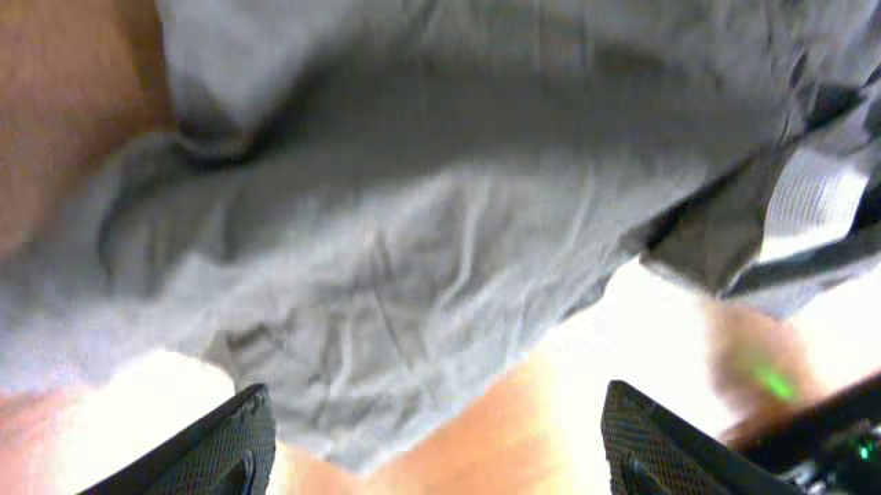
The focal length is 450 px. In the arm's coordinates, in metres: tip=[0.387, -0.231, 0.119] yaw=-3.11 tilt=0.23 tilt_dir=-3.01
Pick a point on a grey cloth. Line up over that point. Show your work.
Grey cloth: at (432, 156)
Spot straight below the gripper: (376, 207)
Error right in the image ≈ 0.023 m
Error up in the image ≈ 0.028 m
Image right, in the arm's axes = (cos(yaw), sin(yaw)) = (cos(-3.11), sin(-3.11)) = (-1.000, -0.032)
Image up, in the arm's axes = (-sin(yaw), cos(yaw)) = (0.032, -1.000)
Move = error right × image right + error up × image up = 0.023 × (-1.000, -0.032) + 0.028 × (0.032, -1.000) = (-0.022, -0.029) m
Target = tip + move = (0.387, -0.231) + (-0.022, -0.029) = (0.365, -0.260) m
Distance to move = √((-0.022)² + (-0.029)²) = 0.036 m
Lined up before the move (within 0.02 m)? 0.036 ≥ 0.02, so no
